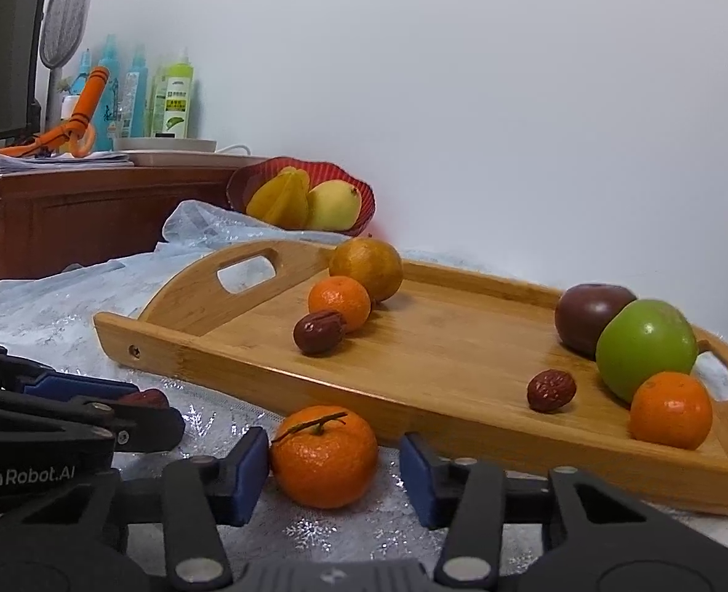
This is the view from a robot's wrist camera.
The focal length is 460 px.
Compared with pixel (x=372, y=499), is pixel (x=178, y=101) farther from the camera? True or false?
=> True.
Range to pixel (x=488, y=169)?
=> 0.700 metres.
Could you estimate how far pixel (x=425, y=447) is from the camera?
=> 0.119 metres.
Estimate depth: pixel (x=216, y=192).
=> 0.652 metres.
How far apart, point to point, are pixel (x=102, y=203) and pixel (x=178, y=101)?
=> 0.343 metres.
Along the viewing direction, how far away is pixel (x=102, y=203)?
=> 0.463 metres.
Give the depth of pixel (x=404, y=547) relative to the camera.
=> 0.134 metres.
